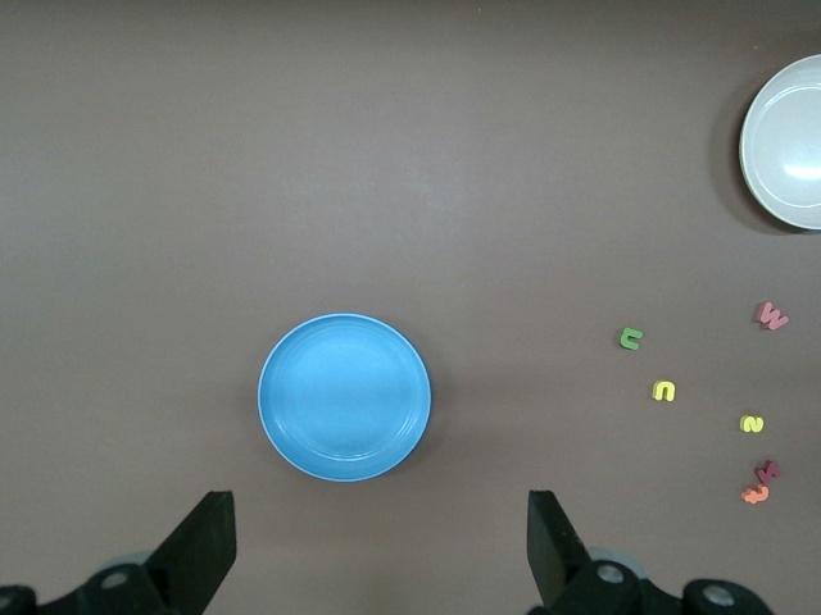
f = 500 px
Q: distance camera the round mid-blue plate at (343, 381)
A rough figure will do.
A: Approximately 23 inches.
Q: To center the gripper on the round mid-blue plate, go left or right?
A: Left.
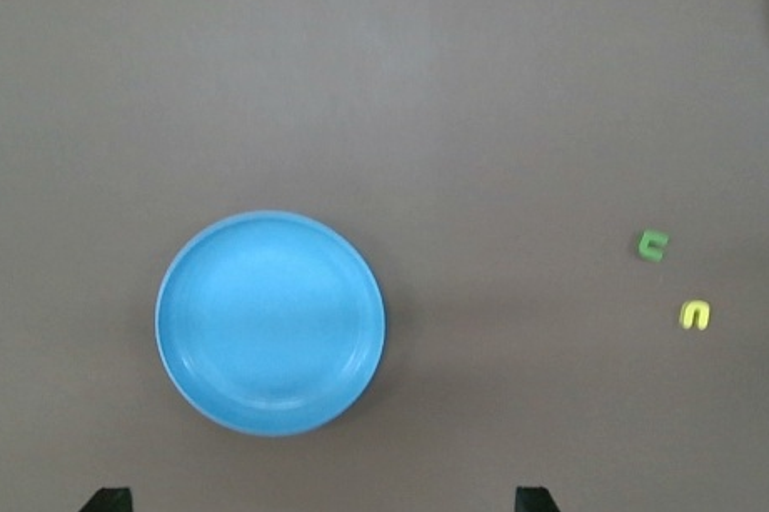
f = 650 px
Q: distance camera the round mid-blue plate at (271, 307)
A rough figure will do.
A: Approximately 23 inches.
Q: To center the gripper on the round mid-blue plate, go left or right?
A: Left.
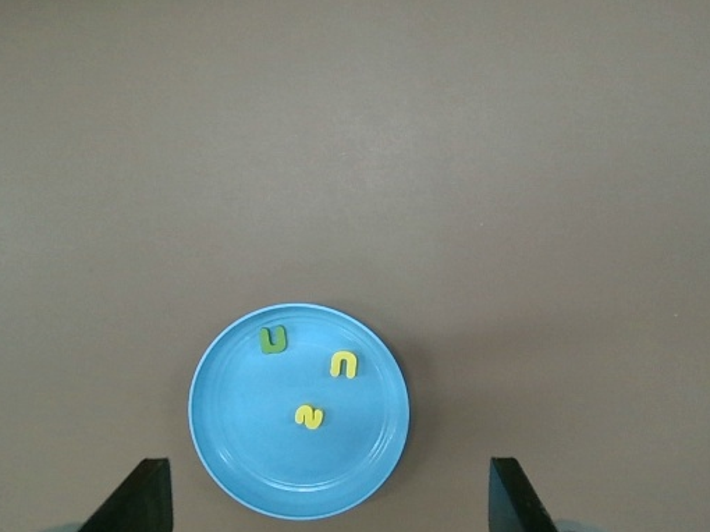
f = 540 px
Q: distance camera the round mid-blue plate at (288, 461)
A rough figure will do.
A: Approximately 20 inches.
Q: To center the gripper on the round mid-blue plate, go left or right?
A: Left.
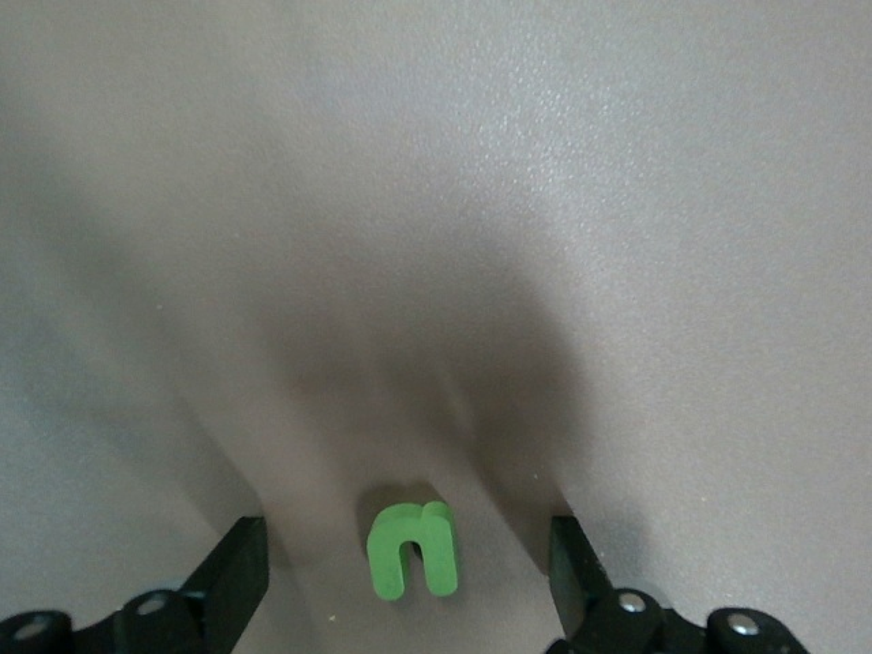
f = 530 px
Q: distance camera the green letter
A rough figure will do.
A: Approximately 6 inches.
